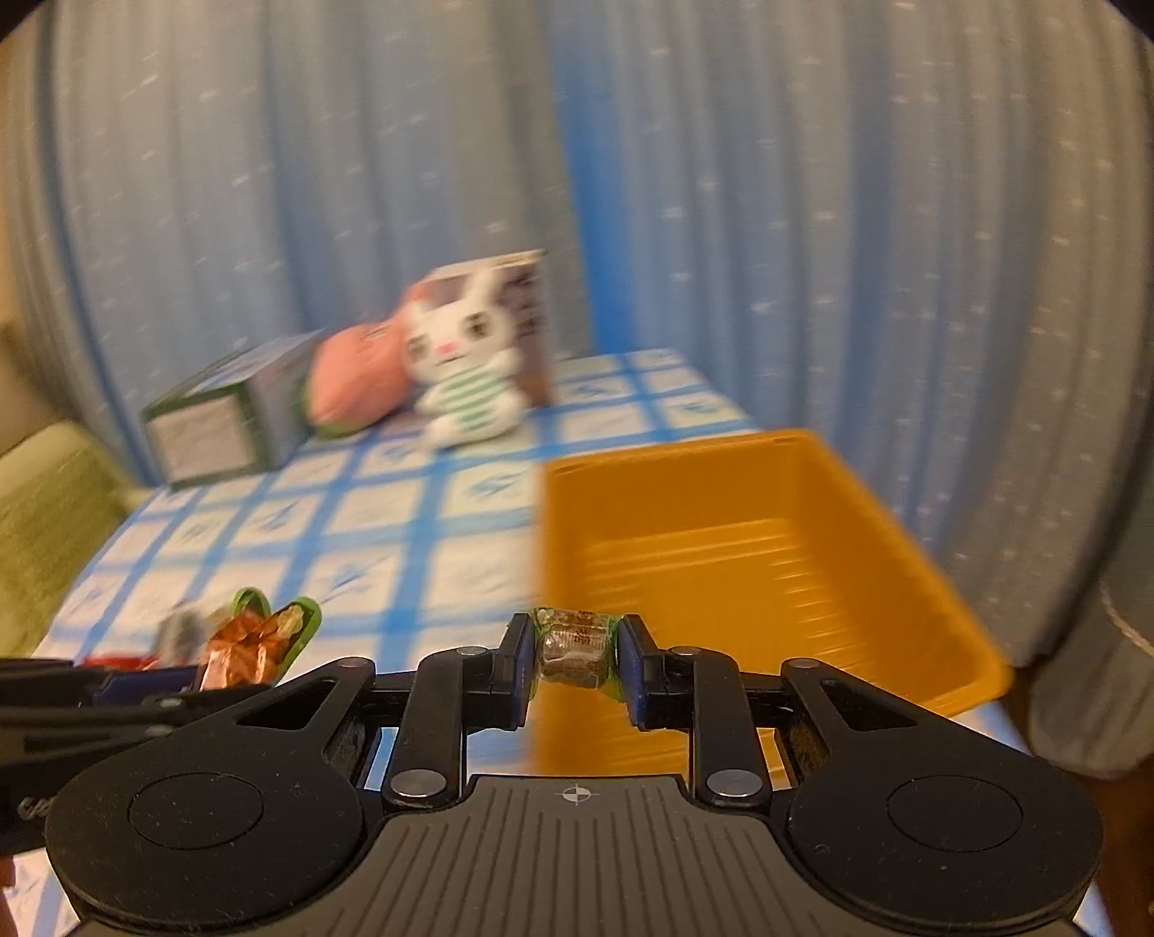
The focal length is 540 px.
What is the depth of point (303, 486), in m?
0.57
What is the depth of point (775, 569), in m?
0.37
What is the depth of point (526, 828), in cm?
5.0
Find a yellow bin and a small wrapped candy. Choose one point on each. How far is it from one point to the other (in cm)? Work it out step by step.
Yellow bin: pixel (758, 505), depth ~ 41.2 cm
Small wrapped candy: pixel (575, 646), depth ~ 12.6 cm
Offset across the image ~ 14.7 cm
Depth offset = 41.2 - 12.6 = 28.6 cm
Distance = sqrt(offset across the image**2 + depth offset**2) = sqrt(14.7**2 + 28.6**2) = 32.2 cm
